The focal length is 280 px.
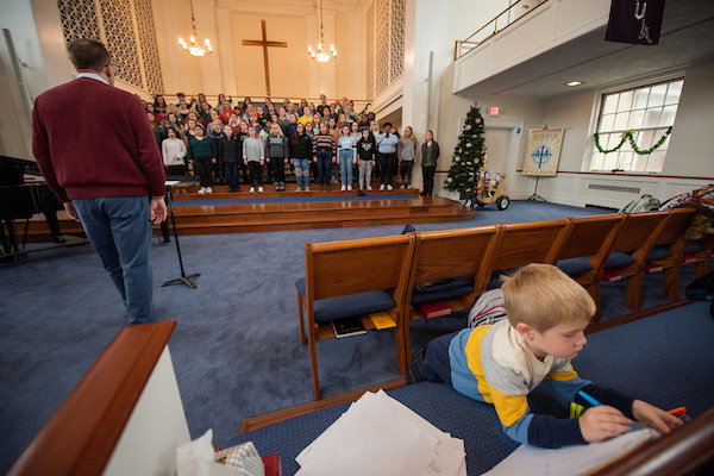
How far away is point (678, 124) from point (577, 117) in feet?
6.77

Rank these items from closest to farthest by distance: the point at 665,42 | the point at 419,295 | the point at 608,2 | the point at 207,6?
the point at 419,295 → the point at 608,2 → the point at 665,42 → the point at 207,6

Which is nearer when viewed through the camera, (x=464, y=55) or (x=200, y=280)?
(x=200, y=280)

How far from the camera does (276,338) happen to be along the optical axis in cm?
183

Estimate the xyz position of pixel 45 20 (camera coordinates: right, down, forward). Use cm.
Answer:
(-503, -351, 454)

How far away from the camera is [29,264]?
3082 mm

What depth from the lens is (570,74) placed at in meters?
5.39

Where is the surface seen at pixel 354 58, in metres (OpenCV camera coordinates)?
(-0.11, -6.70, 10.51)

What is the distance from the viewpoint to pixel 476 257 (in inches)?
60.5

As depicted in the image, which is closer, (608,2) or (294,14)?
(608,2)

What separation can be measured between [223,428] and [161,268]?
7.73ft

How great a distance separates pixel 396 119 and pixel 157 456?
1040 centimetres

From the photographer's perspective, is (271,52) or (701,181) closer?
(701,181)

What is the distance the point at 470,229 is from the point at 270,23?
39.4ft

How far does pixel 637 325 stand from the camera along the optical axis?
4.89 ft

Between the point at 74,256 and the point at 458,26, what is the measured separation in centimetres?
843

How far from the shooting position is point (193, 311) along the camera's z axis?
2.15 meters

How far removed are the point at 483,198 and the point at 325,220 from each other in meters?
3.90

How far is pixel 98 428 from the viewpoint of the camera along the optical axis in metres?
0.32

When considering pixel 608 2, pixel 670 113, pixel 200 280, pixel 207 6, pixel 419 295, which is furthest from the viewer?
pixel 207 6

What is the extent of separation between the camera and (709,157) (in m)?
4.65

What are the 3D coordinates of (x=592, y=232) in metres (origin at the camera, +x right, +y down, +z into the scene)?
(1.44, -0.03, 1.73)

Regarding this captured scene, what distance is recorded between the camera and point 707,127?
466cm
